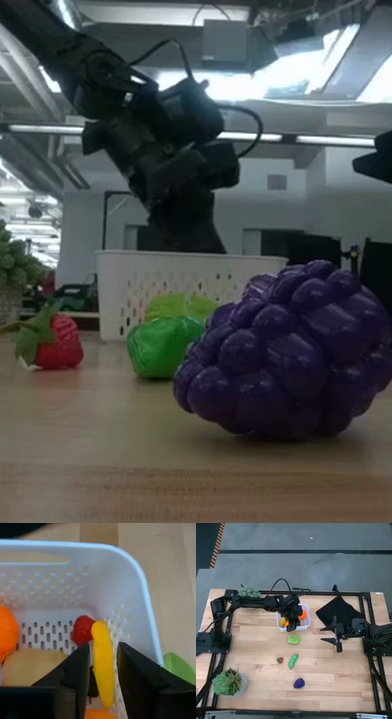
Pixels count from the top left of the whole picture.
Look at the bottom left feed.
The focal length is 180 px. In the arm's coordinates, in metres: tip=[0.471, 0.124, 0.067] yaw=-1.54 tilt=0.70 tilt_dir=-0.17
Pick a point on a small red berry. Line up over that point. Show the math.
Small red berry: pixel (82, 630)
Where the gripper would land: (94, 657)
Error right in the picture ≈ -0.006 m
Error up in the picture ≈ 0.025 m
Picture right, in the arm's axes = (cos(yaw), sin(yaw)) = (cos(-1.54), sin(-1.54)) = (0.031, -1.000)
Picture up, in the arm's axes = (-sin(yaw), cos(yaw)) = (1.000, 0.031)
Move = error right × picture right + error up × picture up = -0.006 × (0.031, -1.000) + 0.025 × (1.000, 0.031) = (0.025, 0.007) m
Goal = tip + move = (0.471, 0.124) + (0.025, 0.007) = (0.496, 0.131) m
Length of the move = √(0.025² + 0.007²) = 0.026 m
Lined up to begin with (within 0.02 m)? 0.026 ≥ 0.02, so no
